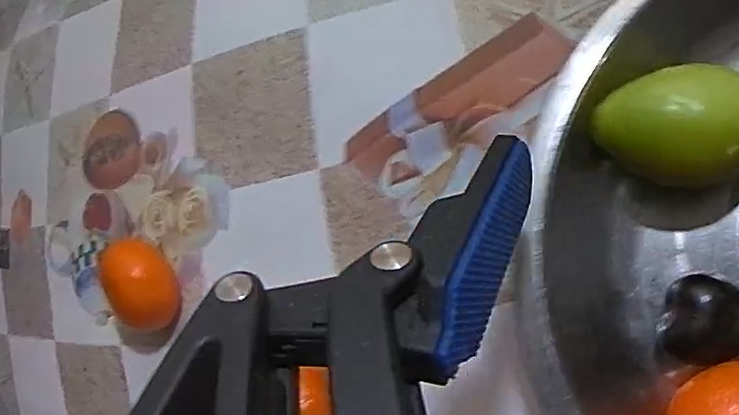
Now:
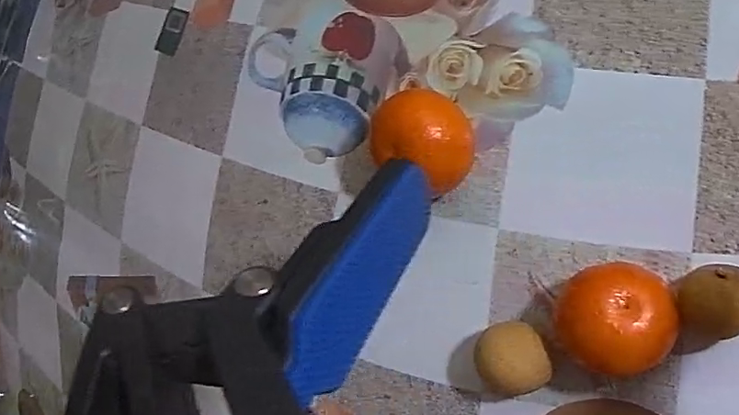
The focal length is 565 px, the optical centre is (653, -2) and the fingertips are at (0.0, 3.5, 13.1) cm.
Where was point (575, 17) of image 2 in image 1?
[222, 146]
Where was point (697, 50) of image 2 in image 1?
[308, 144]
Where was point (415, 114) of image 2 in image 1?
[118, 259]
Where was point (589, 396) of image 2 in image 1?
out of view
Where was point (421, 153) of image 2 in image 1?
[124, 291]
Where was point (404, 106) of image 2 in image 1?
[111, 255]
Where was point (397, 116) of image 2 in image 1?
[108, 265]
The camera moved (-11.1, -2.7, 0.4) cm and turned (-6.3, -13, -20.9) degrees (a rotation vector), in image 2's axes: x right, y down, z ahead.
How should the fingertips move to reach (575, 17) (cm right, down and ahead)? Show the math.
In image 1: (222, 146)
Lens distortion: too large to triangulate
Depth ≈ 21.3 cm
Right of the camera = (x - centre x) × depth / focal length = (575 - 653) × 21.3 / 565 = -2.9 cm
Down from the camera = (y - centre y) × depth / focal length = (17 - (-2)) × 21.3 / 565 = 0.7 cm
From the fingertips = (right, down, depth) - fingertips = (-2.9, 0.7, 21.3) - (0.0, 3.5, 13.1) = (-2.9, -2.8, 8.2) cm
Would closing now pinch that exact spot? no
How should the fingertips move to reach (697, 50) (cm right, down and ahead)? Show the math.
In image 1: (308, 144)
Lens distortion: too large to triangulate
Depth ≈ 20.7 cm
Right of the camera = (x - centre x) × depth / focal length = (697 - 653) × 20.7 / 565 = 1.6 cm
Down from the camera = (y - centre y) × depth / focal length = (50 - (-2)) × 20.7 / 565 = 1.9 cm
From the fingertips = (right, down, depth) - fingertips = (1.6, 1.9, 20.7) - (0.0, 3.5, 13.1) = (1.6, -1.6, 7.6) cm
Would closing now pinch that exact spot? no
